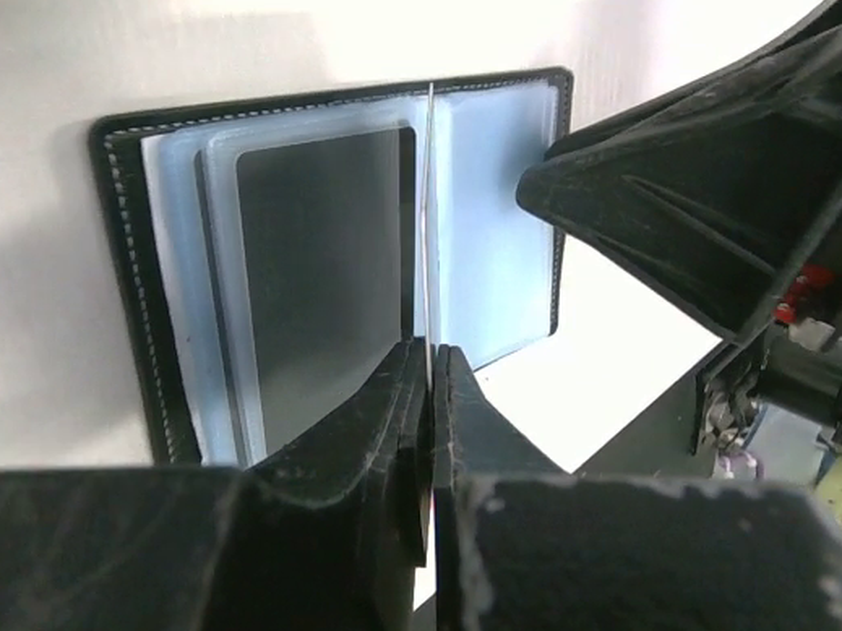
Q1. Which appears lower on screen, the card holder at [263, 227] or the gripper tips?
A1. In the picture, the gripper tips appear lower than the card holder at [263, 227].

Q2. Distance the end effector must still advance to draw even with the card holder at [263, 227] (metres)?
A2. Roughly 0.026 metres.

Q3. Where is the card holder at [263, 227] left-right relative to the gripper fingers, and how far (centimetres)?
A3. Something like 4.2 centimetres to the left.

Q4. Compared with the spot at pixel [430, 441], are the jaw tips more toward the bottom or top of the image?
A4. The jaw tips are nearer the top of the image than the spot at pixel [430, 441].

